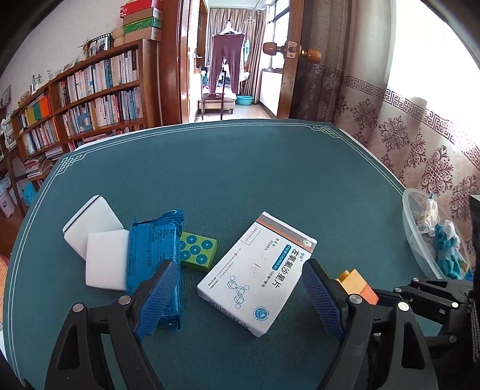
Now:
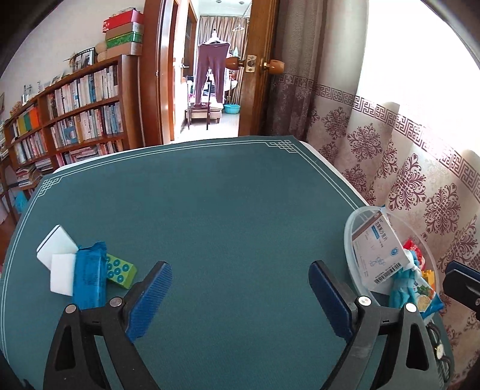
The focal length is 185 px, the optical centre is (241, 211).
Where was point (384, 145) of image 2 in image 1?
[411, 137]
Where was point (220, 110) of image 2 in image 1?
[233, 101]
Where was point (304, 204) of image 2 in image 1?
[361, 183]
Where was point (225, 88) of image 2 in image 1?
[240, 79]
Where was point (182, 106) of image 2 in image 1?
[195, 96]
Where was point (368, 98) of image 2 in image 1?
[397, 92]
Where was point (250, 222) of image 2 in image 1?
[325, 196]
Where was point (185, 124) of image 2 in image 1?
[198, 114]
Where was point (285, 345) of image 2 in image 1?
hidden
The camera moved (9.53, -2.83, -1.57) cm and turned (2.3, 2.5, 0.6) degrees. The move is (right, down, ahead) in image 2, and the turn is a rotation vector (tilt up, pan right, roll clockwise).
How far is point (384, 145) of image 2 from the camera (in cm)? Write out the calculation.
Same point in image 1: (411, 137)
Lens distortion: too large to triangulate
Depth ≈ 44.6 cm
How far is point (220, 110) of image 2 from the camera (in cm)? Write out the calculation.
Same point in image 1: (233, 101)
Lens distortion: too large to triangulate
Depth ≈ 288.9 cm
